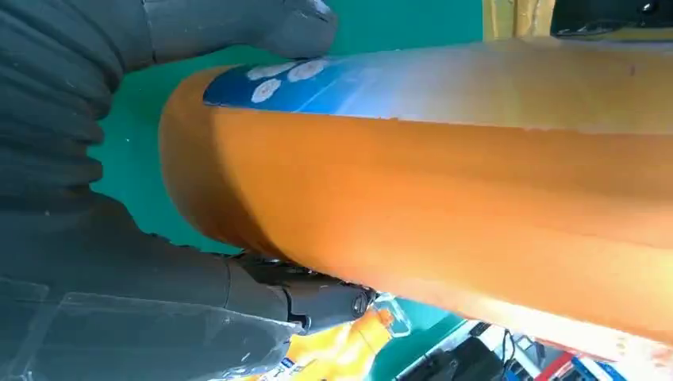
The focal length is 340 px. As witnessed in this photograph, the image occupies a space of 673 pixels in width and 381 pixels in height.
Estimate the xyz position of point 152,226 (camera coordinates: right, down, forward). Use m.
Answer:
(-0.124, 0.023, 0.229)

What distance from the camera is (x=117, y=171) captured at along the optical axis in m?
0.193

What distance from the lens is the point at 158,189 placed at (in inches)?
8.41

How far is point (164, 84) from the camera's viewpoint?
0.178 meters

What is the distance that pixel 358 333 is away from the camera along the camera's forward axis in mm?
397

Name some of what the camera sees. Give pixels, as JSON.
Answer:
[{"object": "bottle", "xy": [444, 175]}]

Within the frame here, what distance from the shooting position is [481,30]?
26.4cm

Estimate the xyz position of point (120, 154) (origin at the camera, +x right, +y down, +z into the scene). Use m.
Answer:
(-0.120, -0.021, 0.189)

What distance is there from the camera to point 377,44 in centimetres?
22.5

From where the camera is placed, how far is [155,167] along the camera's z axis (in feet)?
0.670

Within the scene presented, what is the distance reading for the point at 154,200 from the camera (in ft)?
0.711
